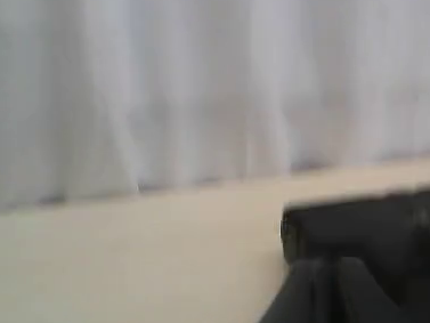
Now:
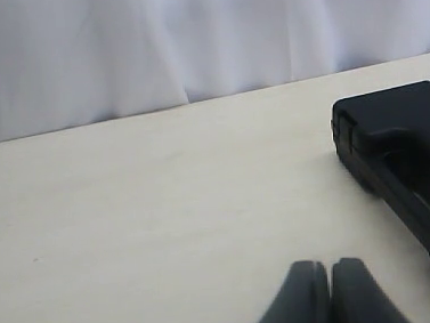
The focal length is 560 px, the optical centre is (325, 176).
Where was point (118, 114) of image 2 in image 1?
[66, 198]
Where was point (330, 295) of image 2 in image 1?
on the gripper
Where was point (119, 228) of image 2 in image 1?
[52, 320]
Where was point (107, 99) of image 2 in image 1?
[56, 186]
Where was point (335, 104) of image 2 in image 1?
[287, 210]
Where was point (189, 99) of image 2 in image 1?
[142, 190]
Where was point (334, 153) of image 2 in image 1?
[280, 251]
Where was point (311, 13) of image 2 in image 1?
[270, 119]
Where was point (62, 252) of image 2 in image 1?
out of view
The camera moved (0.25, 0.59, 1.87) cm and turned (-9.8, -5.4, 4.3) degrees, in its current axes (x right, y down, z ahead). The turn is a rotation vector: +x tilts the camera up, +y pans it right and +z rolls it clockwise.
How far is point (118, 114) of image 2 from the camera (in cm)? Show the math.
In image 1: (66, 198)
Lens distortion: small
Without the rotation = (66, 198) rotated by (9.8, 5.4, -4.3) degrees = (125, 120)
Disparity in x = 125 − 118 = 7 px, too small to triangulate
Depth ≈ 64.2 cm
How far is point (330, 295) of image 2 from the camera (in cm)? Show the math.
In image 1: it moves with the camera, so can't triangulate
Depth ≈ 10.5 cm
